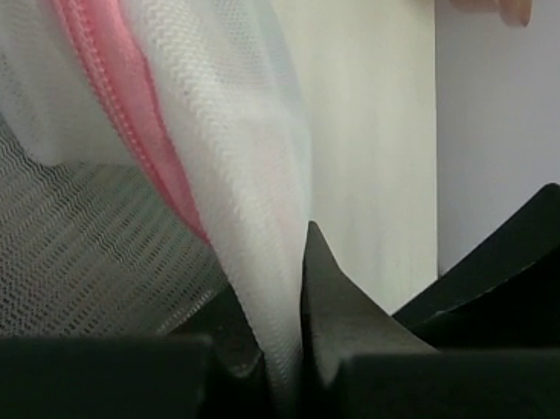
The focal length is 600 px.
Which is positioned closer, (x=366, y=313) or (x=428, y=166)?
(x=366, y=313)

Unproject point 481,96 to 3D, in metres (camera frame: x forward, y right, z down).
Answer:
(0.785, 0.270, -0.152)

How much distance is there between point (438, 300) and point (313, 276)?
0.115m

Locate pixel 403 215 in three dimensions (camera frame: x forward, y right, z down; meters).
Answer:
(0.643, 0.133, 0.006)

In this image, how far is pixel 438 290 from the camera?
8.35 inches

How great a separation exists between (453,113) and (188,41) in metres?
0.769

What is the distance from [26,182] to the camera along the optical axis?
141 mm

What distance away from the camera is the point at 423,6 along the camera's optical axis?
2.252ft

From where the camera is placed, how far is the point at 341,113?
19.00 inches

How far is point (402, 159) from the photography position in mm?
631

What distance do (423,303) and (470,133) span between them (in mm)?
640

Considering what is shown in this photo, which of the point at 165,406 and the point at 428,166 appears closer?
the point at 165,406

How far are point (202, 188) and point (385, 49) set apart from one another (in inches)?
20.55

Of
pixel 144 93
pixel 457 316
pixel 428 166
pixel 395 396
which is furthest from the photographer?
pixel 428 166

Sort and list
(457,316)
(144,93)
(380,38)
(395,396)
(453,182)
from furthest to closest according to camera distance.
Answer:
1. (453,182)
2. (380,38)
3. (457,316)
4. (144,93)
5. (395,396)

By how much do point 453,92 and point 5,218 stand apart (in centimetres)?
74.7

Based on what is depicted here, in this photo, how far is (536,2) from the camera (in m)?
0.733

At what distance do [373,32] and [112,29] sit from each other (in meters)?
0.491

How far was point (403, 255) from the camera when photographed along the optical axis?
647 millimetres

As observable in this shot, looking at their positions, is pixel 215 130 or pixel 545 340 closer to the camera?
pixel 215 130

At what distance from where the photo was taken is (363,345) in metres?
0.078

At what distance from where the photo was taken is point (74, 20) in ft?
0.276

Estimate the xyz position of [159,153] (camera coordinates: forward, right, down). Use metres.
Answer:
(0.090, -0.018, -0.009)
